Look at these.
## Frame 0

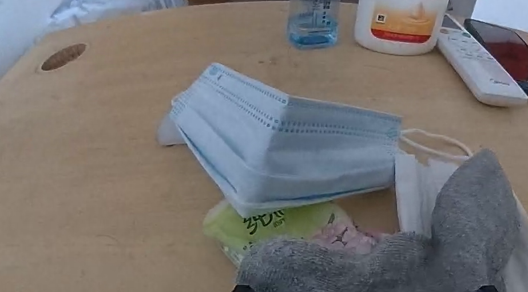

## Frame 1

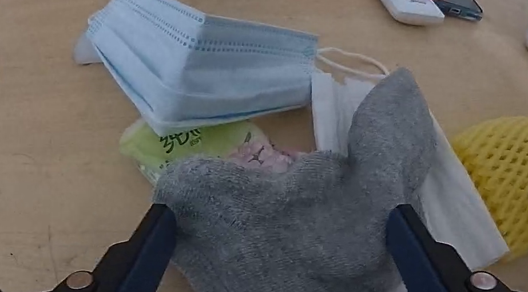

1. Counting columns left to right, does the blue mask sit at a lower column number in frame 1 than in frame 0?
yes
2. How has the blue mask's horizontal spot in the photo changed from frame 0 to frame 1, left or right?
left
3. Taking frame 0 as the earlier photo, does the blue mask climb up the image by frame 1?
yes
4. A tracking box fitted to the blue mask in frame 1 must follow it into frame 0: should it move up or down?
down
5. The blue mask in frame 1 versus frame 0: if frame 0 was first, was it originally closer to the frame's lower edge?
yes
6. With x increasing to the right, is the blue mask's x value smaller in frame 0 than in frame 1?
no
